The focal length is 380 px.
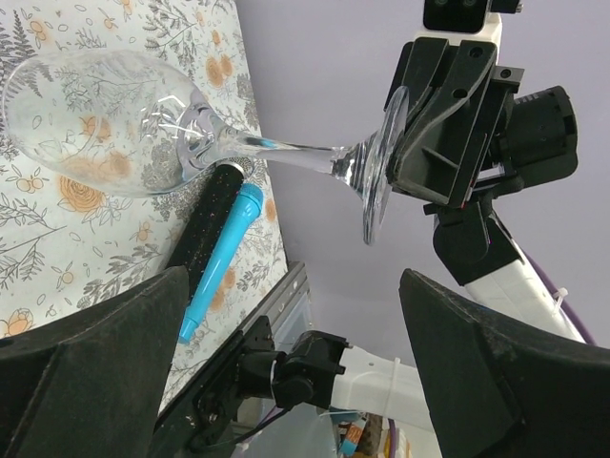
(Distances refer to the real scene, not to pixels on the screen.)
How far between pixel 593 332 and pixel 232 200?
63.3 centimetres

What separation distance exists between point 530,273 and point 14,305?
415 mm

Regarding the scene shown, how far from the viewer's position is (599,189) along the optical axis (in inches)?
20.89

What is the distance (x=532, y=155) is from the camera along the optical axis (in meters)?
0.292

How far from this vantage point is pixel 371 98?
617mm

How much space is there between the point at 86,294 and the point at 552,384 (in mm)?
332

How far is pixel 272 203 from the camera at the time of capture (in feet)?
2.174

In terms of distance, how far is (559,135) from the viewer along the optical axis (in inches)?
11.00

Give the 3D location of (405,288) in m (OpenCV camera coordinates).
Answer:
(0.042, 0.022, 0.144)

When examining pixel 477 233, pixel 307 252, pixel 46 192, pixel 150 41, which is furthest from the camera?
pixel 307 252

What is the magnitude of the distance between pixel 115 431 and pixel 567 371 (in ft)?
0.319

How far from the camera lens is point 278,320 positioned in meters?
0.650

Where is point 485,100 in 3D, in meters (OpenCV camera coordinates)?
(0.122, -0.085, 0.240)

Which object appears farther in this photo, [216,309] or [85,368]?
[216,309]

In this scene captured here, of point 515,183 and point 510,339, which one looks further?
point 515,183

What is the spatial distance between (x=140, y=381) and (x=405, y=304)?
95mm

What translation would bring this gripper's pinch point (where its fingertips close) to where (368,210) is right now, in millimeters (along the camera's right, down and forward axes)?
(33, -28, 16)

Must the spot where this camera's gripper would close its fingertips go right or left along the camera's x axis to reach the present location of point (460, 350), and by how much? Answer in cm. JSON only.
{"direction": "right", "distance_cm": 4.3}

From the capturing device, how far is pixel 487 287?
13.43 inches

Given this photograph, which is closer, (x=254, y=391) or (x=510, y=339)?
(x=510, y=339)

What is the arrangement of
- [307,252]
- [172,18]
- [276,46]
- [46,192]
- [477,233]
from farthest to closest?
1. [307,252]
2. [276,46]
3. [172,18]
4. [477,233]
5. [46,192]

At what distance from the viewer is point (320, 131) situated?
66.1 cm

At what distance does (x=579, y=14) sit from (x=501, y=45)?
0.286 feet

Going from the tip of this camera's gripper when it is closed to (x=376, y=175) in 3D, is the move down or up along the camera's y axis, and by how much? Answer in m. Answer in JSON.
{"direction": "up", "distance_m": 0.043}

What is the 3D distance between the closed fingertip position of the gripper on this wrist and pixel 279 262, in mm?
528

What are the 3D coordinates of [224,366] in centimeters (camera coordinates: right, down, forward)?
(-9.3, 17.1, 47.5)

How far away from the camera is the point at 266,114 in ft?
2.209
